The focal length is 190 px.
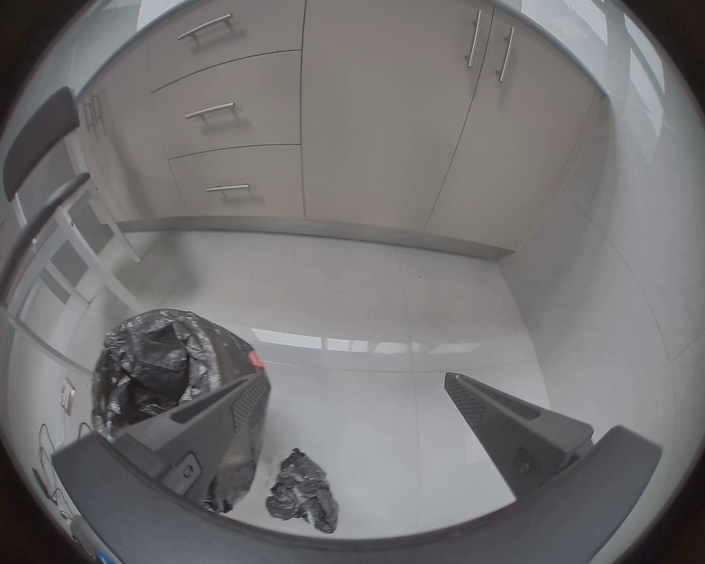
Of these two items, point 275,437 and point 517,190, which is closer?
point 275,437

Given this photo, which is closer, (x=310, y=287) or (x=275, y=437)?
(x=275, y=437)

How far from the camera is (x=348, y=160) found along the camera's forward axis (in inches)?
17.10

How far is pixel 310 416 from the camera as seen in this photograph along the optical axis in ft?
1.12

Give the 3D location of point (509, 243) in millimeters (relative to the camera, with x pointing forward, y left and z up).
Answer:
(592, -603, 147)

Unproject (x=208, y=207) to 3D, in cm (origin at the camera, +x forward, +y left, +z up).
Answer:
(53.4, 49.8, 25.7)

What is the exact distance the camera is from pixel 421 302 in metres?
0.56

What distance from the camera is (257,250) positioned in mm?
626

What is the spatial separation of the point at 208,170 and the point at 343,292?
1.839 feet

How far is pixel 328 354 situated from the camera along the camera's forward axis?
1.424ft

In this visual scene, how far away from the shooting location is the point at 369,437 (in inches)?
12.78

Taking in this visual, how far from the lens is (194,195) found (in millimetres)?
492

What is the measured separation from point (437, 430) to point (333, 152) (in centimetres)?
70.2

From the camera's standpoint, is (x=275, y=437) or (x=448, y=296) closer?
(x=275, y=437)

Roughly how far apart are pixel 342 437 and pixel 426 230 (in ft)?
2.02

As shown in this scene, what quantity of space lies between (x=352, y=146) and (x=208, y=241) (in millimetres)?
642

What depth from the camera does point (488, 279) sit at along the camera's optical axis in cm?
66.4

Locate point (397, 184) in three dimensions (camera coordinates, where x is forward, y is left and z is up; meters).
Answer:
(0.478, -0.124, 0.266)

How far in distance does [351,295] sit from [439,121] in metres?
0.51

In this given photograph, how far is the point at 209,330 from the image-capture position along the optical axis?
0.628 ft

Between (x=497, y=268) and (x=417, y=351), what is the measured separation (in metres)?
0.59

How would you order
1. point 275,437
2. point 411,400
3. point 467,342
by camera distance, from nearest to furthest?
point 275,437, point 411,400, point 467,342

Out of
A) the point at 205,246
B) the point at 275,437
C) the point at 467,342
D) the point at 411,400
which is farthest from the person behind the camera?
the point at 205,246
